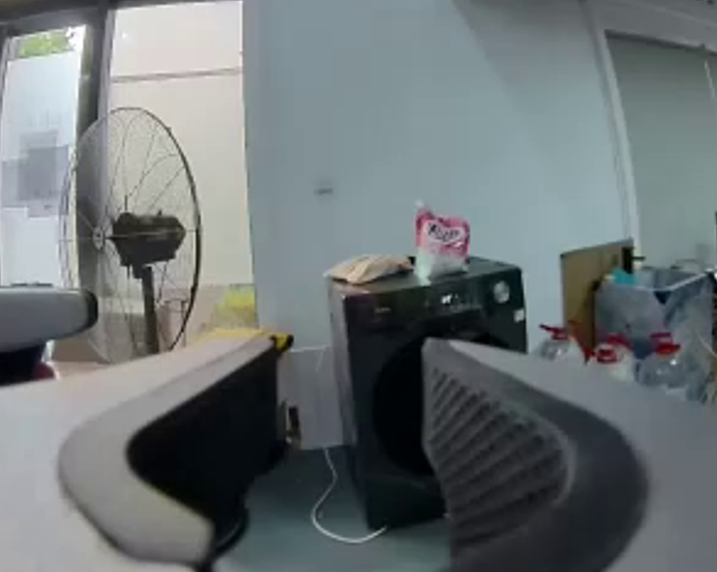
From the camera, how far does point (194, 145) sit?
1.855 metres

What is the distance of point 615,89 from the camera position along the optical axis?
76.11 inches

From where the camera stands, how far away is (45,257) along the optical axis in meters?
1.820

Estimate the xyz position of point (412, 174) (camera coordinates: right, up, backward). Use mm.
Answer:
(273, 547, -1797)

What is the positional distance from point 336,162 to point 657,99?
2.685 m

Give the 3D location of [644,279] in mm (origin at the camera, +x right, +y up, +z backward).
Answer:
(1714, -67, -1980)

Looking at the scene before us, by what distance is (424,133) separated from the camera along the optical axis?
1767mm

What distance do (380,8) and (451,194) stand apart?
108.4 cm

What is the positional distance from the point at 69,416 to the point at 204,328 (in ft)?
6.707

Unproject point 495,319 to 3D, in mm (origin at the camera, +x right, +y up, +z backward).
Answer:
(431, -118, -1182)

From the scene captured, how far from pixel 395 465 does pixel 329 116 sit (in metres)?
1.487

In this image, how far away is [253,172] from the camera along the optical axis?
165.6 centimetres

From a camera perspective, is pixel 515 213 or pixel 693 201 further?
pixel 693 201

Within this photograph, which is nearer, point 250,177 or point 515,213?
point 250,177

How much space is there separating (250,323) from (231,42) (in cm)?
159.8

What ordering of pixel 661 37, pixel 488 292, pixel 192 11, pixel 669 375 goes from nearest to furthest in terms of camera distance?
1. pixel 488 292
2. pixel 669 375
3. pixel 192 11
4. pixel 661 37

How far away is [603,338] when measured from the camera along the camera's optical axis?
6.750 feet

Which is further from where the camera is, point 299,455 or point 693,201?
point 693,201

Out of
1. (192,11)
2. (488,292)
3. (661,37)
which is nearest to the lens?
(488,292)

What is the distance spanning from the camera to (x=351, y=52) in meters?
1.613

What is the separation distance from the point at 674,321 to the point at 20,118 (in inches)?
150.52

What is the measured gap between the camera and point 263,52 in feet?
5.043

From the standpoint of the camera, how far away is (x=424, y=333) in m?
1.147
